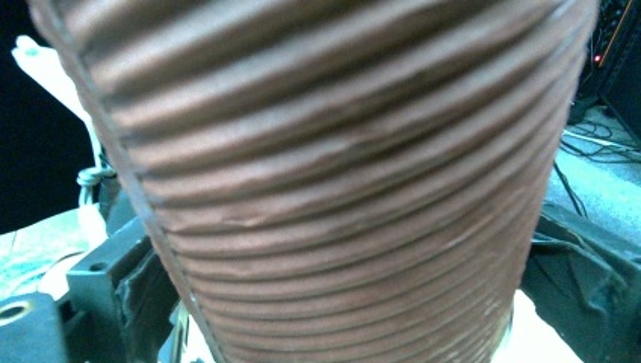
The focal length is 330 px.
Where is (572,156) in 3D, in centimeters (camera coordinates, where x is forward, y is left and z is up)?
(156.4, -121.0, 11.8)

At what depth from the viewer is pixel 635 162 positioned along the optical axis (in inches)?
59.33

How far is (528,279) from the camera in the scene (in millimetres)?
77

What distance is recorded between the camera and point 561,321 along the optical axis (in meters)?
0.072

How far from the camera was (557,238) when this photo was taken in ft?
0.229

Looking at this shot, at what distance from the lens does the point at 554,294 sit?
0.236ft

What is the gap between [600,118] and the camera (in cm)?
174.2

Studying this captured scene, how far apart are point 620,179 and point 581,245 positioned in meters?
1.869

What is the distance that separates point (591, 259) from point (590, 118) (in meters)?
2.217

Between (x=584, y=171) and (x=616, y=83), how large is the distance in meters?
0.642

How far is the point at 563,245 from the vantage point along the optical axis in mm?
68

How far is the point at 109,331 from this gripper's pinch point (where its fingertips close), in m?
0.074

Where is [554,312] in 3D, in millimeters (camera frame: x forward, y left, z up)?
(73, -52, -29)

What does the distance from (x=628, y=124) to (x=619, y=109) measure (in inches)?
3.96

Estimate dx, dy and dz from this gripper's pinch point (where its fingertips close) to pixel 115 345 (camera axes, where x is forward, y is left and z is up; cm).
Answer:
(-5.4, 4.6, -2.3)

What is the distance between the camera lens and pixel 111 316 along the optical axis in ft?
0.187

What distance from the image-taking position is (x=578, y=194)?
138.8 centimetres

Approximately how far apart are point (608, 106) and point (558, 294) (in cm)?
231.3

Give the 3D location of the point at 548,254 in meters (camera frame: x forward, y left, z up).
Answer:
(0.071, -0.050, -0.016)

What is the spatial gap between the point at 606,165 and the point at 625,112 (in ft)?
1.327
